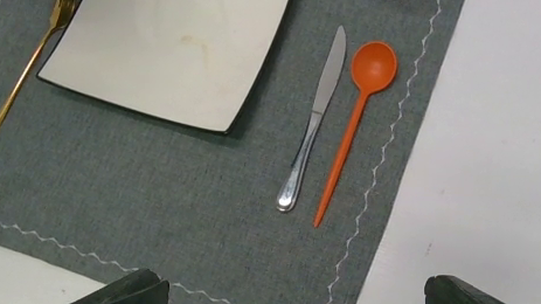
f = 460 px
(1) Project the fingertip-to-placemat located at column 88, row 186 vector onto the approach axis: how long is it?
Solution: ~22.5 centimetres
(2) How far is the knife located at column 332, row 71 laterally from where the fingertips are?
Solution: right: 3.0 centimetres
(3) How far past the fingertips, in the pointing direction, is the plate located at column 168, row 38?
Solution: ~34.5 centimetres
(4) How far forward, along the gripper's axis, is the knife located at column 332, row 71 from the tips of the jaws?
Solution: ~29.9 centimetres
(5) From the wrist camera, does the plate located at column 168, row 38 show up left or right of the gripper?
Solution: left
